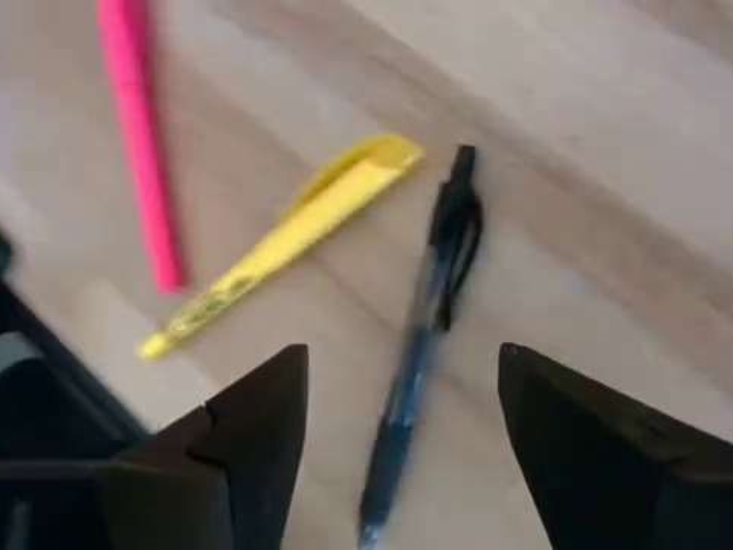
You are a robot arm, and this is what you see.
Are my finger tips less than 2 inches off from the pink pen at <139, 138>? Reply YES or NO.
NO
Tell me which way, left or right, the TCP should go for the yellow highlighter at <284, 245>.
left
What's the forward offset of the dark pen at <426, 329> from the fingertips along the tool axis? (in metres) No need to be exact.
around 0.04 metres
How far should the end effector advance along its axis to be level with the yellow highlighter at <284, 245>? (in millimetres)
around 53 millimetres
